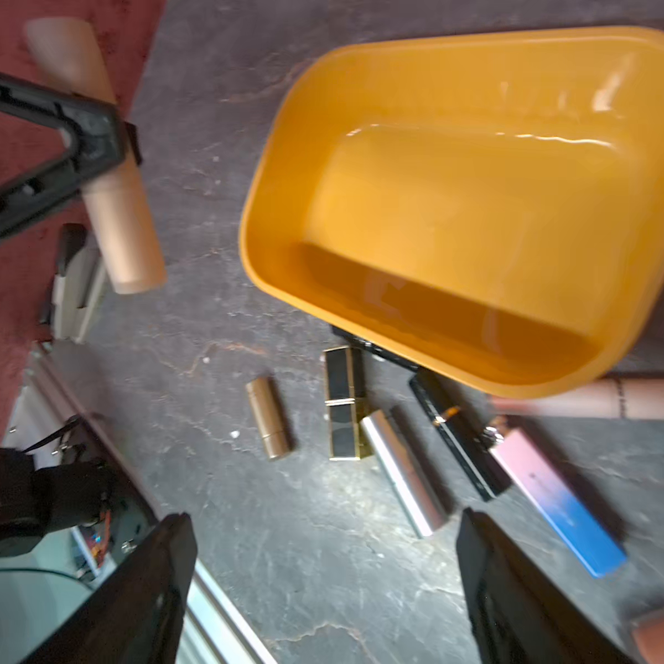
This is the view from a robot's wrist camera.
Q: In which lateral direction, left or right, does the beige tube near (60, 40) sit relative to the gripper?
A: left
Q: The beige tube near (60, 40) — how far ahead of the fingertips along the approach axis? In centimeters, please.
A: Close to 7.7 cm.
